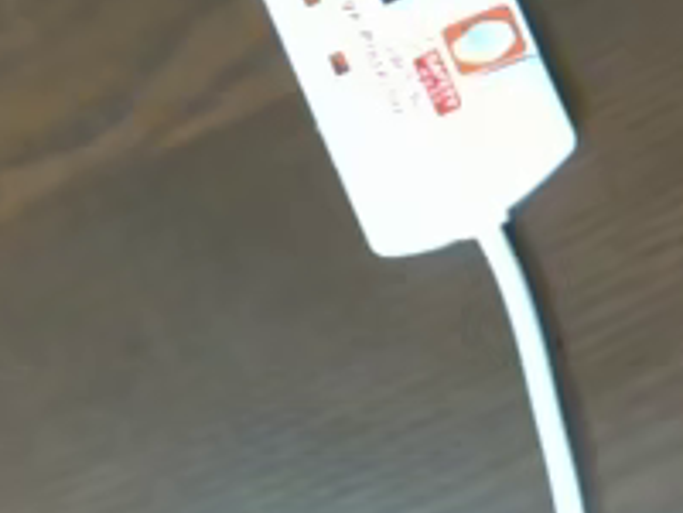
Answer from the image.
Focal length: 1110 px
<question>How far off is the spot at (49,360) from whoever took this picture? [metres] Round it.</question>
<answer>~0.37 metres</answer>
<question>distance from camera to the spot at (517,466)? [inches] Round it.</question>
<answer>~13 inches</answer>
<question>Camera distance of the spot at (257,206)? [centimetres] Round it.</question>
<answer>~36 centimetres</answer>
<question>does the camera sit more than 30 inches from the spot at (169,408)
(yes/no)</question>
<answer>No</answer>
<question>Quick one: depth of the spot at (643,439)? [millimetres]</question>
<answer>~334 millimetres</answer>
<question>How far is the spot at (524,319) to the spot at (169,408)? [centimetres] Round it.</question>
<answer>~12 centimetres</answer>
